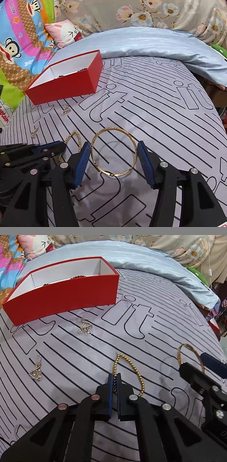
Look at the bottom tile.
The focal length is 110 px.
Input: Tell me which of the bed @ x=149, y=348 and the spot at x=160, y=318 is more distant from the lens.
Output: the spot at x=160, y=318
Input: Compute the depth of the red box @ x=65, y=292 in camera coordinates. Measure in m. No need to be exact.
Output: 0.15 m
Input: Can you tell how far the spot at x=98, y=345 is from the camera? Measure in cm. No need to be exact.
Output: 16 cm
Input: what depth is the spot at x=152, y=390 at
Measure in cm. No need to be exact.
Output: 13 cm
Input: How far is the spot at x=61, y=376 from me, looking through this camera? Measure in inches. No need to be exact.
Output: 5 in
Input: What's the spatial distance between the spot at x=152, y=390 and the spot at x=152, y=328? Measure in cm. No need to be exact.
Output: 11 cm
